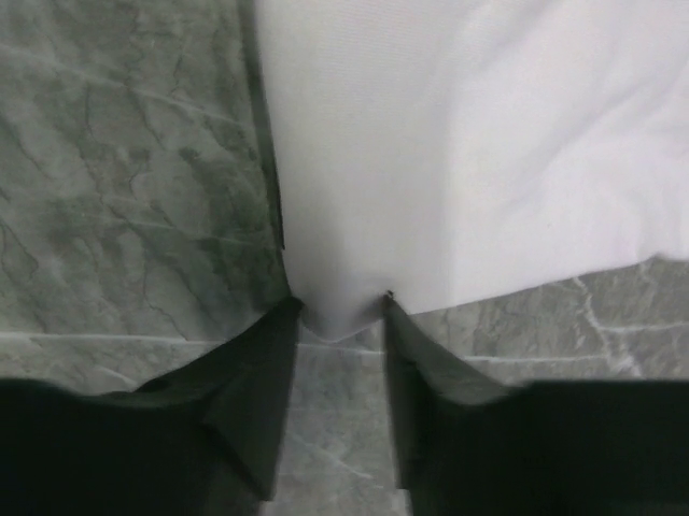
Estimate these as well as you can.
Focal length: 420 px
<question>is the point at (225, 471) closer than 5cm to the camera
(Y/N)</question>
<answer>N.</answer>
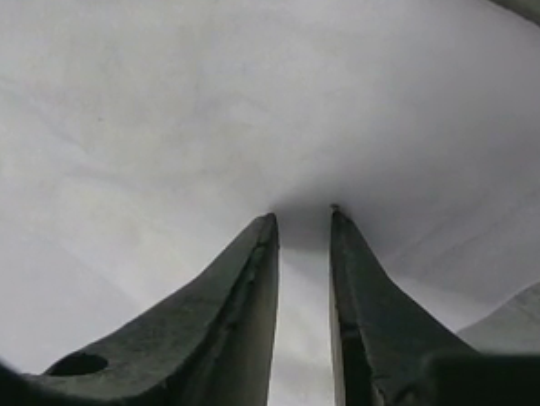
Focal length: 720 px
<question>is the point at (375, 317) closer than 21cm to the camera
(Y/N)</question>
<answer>Y.</answer>
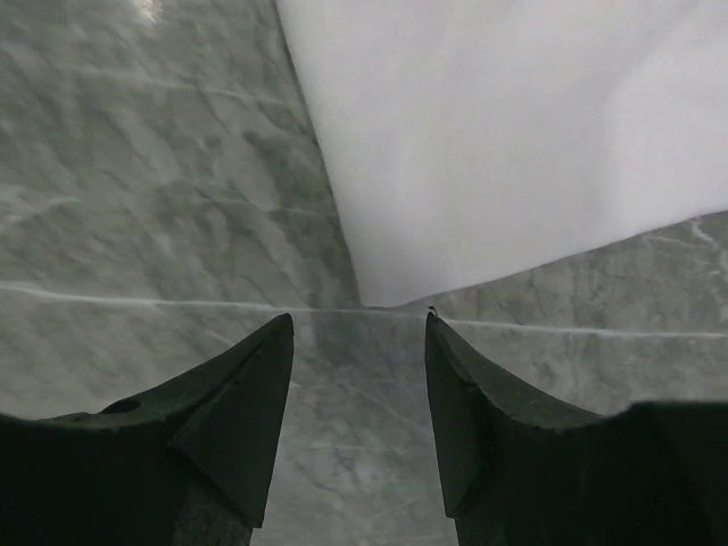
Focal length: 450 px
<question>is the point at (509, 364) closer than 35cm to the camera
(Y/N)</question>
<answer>Y.</answer>
